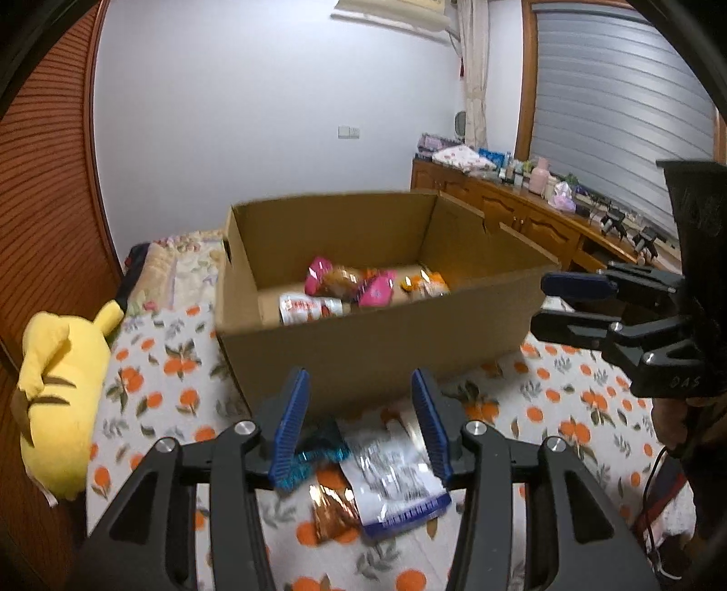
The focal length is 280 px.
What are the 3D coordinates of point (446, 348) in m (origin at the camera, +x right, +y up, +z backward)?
(0.069, -0.038, -0.218)

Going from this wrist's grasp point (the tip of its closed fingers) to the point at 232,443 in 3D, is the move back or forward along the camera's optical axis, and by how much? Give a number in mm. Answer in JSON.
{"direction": "back", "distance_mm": 63}

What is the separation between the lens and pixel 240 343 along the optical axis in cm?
13.6

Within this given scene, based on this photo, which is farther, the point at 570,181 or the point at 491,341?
the point at 570,181

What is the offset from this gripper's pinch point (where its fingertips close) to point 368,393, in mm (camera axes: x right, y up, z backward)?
(6, -37, -83)

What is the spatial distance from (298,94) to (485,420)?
2.082m

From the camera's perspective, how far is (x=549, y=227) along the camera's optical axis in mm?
1175

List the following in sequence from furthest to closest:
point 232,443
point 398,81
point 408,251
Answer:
point 398,81 → point 408,251 → point 232,443

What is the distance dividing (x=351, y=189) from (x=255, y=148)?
835 mm

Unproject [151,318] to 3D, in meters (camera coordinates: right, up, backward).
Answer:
(-0.287, -0.024, -0.304)

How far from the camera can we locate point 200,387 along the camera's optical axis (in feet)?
0.771

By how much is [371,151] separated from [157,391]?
2189 millimetres

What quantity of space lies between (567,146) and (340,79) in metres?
1.638

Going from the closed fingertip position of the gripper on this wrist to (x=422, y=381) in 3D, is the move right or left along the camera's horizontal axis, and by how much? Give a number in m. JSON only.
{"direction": "right", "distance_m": 0.025}

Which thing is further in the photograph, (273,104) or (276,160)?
(276,160)

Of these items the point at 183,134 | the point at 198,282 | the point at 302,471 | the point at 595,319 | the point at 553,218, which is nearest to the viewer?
the point at 595,319

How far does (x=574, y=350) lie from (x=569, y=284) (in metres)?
0.226

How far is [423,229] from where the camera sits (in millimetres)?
425

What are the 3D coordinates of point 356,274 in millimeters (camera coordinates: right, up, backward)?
(-7, 35, -361)

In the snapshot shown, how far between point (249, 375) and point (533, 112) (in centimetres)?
224.1

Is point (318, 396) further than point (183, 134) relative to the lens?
No

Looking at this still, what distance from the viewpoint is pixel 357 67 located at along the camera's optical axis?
151.2cm

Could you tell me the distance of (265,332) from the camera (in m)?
0.138

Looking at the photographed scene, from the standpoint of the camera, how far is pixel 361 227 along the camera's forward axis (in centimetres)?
38.6

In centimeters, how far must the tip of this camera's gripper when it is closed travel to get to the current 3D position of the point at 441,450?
6.4

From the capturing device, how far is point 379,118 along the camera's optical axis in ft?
5.999

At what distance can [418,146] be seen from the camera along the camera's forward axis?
6.787ft
